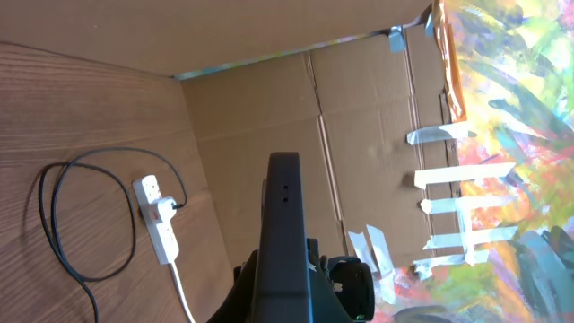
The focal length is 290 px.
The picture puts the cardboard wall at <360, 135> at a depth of 970 millimetres.
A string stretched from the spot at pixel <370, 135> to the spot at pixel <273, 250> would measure 941 millimetres.
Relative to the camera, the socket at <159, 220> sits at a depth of 630 millimetres.
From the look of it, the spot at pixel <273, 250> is 77 millimetres from the camera.
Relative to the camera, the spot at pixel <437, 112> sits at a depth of 939 millimetres.
